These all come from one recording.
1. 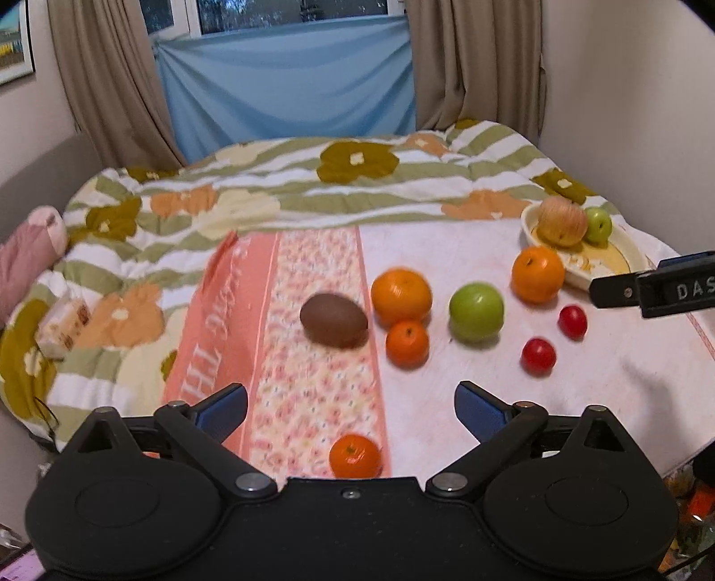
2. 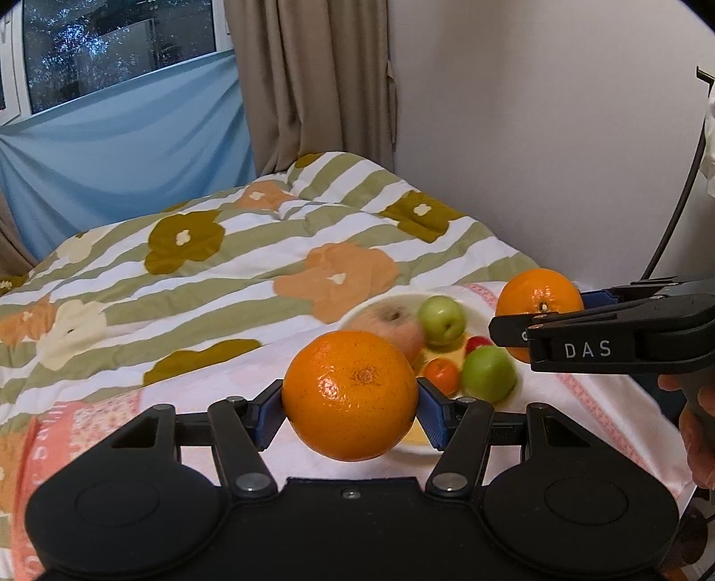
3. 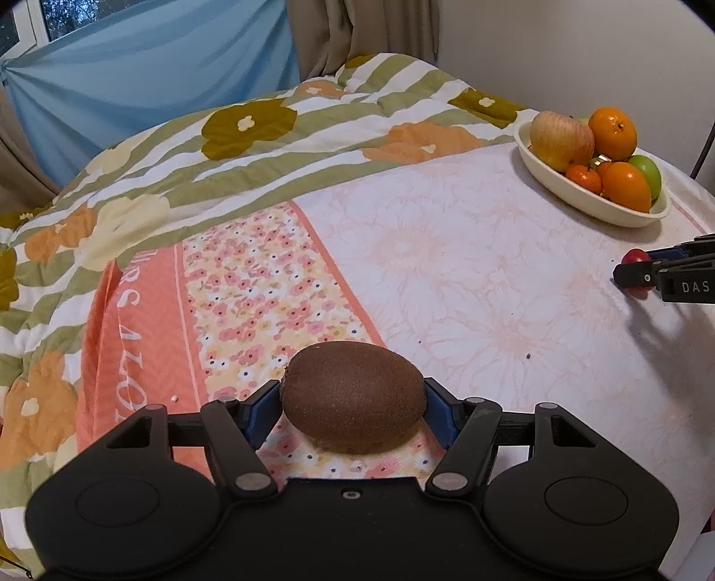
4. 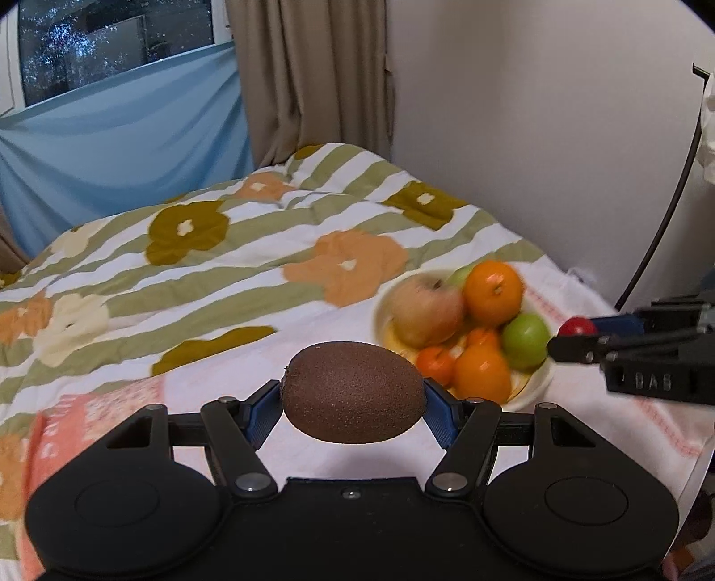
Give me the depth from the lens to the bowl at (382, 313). 34.3cm.
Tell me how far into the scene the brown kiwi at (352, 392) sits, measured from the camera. 12.2cm.
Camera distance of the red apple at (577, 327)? 17.8cm.
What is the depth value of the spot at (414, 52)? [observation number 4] 100.9cm.
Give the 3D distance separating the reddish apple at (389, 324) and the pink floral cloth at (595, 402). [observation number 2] 25.7cm.
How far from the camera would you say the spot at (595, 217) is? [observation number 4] 73.2cm.
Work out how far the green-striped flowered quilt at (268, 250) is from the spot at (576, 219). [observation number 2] 84.5cm.
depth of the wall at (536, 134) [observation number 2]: 75.7cm.
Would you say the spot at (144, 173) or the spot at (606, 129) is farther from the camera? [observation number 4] The spot at (144, 173).
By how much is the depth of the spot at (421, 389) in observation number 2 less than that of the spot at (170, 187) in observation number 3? 51.5cm.
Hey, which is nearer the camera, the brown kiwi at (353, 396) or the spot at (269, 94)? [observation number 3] The brown kiwi at (353, 396).
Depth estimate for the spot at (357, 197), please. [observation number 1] 86.5cm.
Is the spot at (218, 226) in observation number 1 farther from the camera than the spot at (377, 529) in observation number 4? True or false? True.
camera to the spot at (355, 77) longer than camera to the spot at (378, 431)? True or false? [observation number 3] True.
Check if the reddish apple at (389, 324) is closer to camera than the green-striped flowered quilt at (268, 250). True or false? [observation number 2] True.
